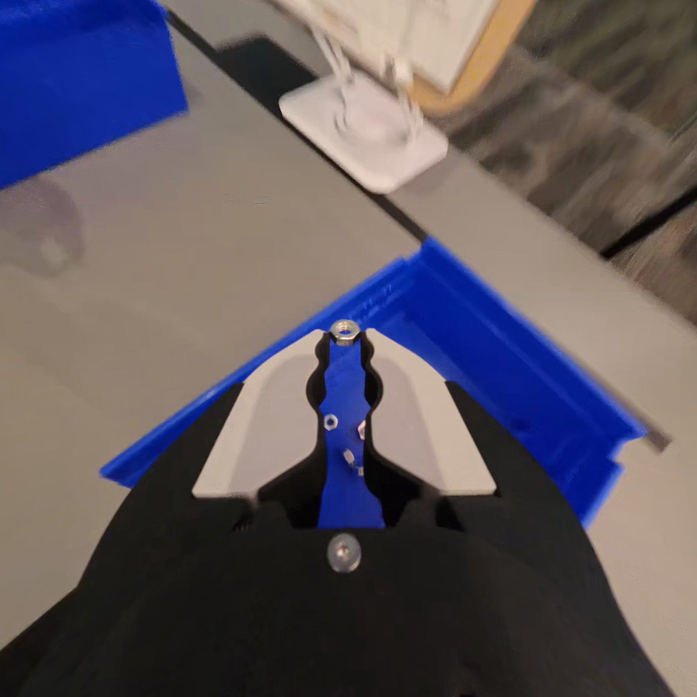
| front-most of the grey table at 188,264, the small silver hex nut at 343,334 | the small silver hex nut |
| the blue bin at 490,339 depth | 258 mm |
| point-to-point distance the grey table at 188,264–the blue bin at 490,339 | 326 mm |
